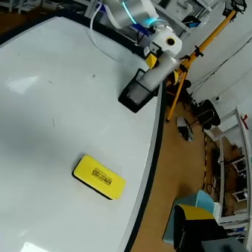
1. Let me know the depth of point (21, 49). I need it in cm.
37.7 cm
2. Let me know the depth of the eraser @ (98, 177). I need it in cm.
30.3 cm
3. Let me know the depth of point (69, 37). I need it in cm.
52.3 cm
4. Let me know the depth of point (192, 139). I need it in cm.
210.9 cm
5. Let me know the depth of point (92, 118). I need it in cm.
39.2 cm
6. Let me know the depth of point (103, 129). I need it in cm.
39.3 cm
